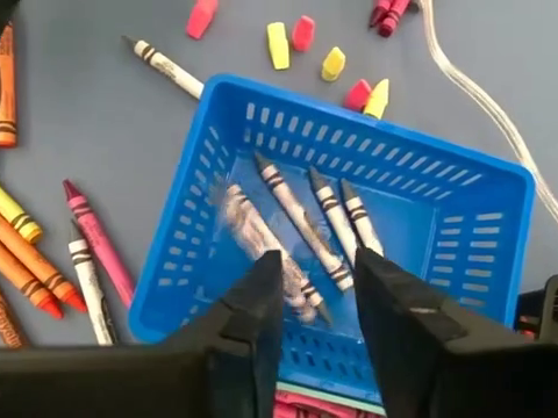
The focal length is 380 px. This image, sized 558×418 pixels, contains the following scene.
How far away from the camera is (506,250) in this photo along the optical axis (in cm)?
16.6

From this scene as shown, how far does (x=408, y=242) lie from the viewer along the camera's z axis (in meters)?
0.214

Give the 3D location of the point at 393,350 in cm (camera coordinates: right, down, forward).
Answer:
(2.4, 2.9, 7.8)

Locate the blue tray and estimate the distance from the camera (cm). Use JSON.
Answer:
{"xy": [466, 221], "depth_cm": 19.4}

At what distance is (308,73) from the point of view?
225 millimetres

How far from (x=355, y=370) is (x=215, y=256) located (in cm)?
9.0

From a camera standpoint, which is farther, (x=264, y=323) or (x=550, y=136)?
(x=550, y=136)

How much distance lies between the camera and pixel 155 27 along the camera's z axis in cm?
22.0

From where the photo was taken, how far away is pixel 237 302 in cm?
7.3

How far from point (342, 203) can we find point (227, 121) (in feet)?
0.257

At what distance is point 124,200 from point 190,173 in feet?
0.222

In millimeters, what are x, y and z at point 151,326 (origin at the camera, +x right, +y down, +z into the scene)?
(-49, 45, 147)

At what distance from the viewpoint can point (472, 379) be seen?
5.1cm

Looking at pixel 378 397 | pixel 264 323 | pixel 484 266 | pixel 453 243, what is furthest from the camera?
pixel 453 243

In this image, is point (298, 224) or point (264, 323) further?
point (298, 224)

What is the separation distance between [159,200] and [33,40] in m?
0.116

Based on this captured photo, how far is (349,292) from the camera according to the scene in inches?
8.10

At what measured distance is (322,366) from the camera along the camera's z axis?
0.523ft
